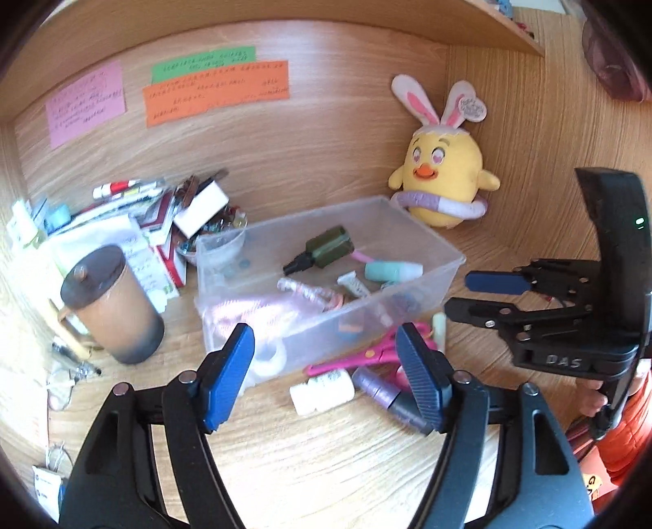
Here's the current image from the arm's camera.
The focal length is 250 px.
> Determine the distance from the surface at 220,95 to the surface at 427,414. Answer in a sentence.
The segment joining the surface at 220,95 and the surface at 427,414 has a length of 38.8 cm.
> Report the depth value at the surface at 294,123. Use a full sentence.
The distance between the camera and the surface at 294,123 comes out to 33.7 cm.
> Between the surface at 427,414 and the surface at 417,151, which is further from where the shot was taken? Answer in a sentence.
Checking the surface at 417,151 against the surface at 427,414, the farther from the camera turns out to be the surface at 417,151.
> how far apart the surface at 447,392 and the surface at 294,123
Answer in a sentence.
The surface at 447,392 and the surface at 294,123 are 38.2 cm apart.
> I want the one farther from the camera, the surface at 225,462 or the surface at 277,50. Answer in a sentence.
In terms of distance to the camera, between the surface at 225,462 and the surface at 277,50 the larger belongs to the surface at 277,50.
